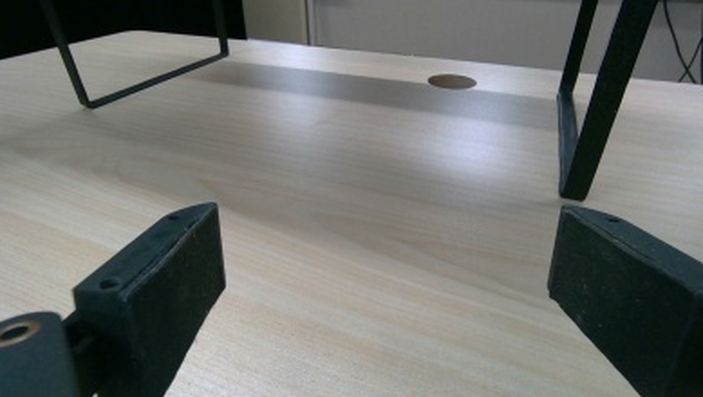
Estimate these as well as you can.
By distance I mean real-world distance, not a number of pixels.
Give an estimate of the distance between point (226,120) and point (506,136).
22.3 cm
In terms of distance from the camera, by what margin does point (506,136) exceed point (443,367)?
15.5 cm
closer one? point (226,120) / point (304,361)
point (304,361)
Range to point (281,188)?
23.8 cm
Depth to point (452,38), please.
136.7 cm
